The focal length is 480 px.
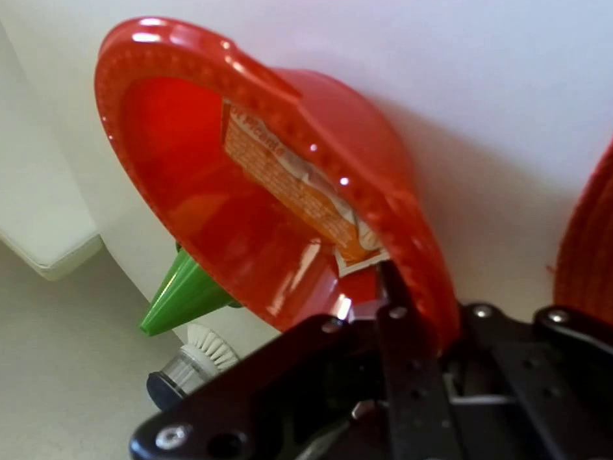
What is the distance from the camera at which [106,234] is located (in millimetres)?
530

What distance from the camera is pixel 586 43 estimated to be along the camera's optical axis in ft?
0.352

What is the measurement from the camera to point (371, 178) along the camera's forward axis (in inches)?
4.27

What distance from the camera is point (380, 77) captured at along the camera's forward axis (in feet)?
0.497

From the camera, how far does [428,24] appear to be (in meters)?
0.130

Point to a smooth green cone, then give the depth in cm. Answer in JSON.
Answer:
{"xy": [184, 295], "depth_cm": 31.4}

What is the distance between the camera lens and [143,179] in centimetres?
19.5

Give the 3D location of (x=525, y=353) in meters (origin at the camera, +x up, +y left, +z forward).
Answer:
(-0.026, -0.046, 0.100)

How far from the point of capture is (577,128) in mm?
120

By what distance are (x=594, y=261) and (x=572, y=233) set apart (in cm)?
1.1

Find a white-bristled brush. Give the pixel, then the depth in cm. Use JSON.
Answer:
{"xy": [194, 363], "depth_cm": 48.3}

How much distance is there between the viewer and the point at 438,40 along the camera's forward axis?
0.131 m

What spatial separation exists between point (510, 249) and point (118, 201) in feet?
1.166

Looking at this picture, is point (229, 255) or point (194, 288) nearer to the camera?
point (229, 255)

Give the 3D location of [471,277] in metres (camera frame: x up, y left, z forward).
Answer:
(-0.019, -0.064, 0.183)

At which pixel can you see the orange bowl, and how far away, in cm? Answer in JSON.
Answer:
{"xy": [207, 197], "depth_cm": 21.6}

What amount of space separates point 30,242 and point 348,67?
0.504 meters

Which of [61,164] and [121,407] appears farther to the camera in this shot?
[121,407]

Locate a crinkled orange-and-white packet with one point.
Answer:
(298, 184)

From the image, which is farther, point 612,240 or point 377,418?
point 612,240

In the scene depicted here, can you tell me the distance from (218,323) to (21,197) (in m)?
0.292
